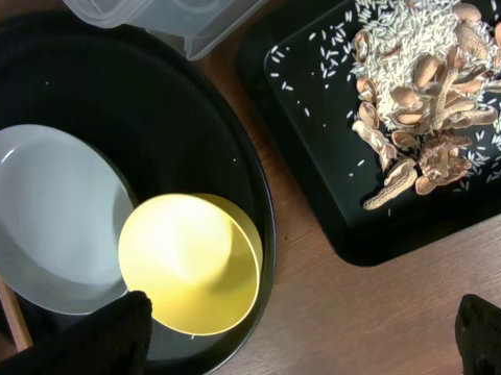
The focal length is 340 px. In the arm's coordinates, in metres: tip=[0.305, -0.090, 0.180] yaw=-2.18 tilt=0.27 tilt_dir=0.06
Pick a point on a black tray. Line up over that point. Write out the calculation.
Black tray: pixel (373, 235)
Where the gripper would land: (342, 182)
Error right in the picture: about 0.026 m
Error up in the picture: about -0.043 m
Picture right, in the arm's axes = (cos(yaw), sin(yaw)) = (cos(-2.18), sin(-2.18)) = (-0.572, -0.820)
Picture up, in the arm's axes = (-sin(yaw), cos(yaw)) = (0.820, -0.572)
Move = error right * picture right + error up * picture up = 0.026 * (-0.572, -0.820) + (-0.043) * (0.820, -0.572) = (-0.050, 0.003) m
Goal = tip + move = (0.305, -0.090) + (-0.050, 0.003) = (0.255, -0.087) m
Distance to move = sqrt((-0.050)^2 + 0.003^2) = 0.050 m
Lined up to begin with (within 0.02 m)? 0.050 >= 0.02, so no
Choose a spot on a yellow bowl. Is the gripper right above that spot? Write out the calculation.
Yellow bowl: pixel (190, 239)
Where the gripper would land: (342, 182)
Error right in the picture: about -0.134 m
Error up in the picture: about -0.057 m
Picture right, in the arm's axes = (cos(yaw), sin(yaw)) = (cos(-2.18), sin(-2.18)) = (-0.572, -0.820)
Picture up, in the arm's axes = (-sin(yaw), cos(yaw)) = (0.820, -0.572)
Move = error right * picture right + error up * picture up = -0.134 * (-0.572, -0.820) + (-0.057) * (0.820, -0.572) = (0.030, 0.142) m
Goal = tip + move = (0.305, -0.090) + (0.030, 0.142) = (0.335, 0.052) m
Distance to move = sqrt(0.030^2 + 0.142^2) = 0.145 m
Lined up (within 0.02 m)? 0.145 >= 0.02, so no
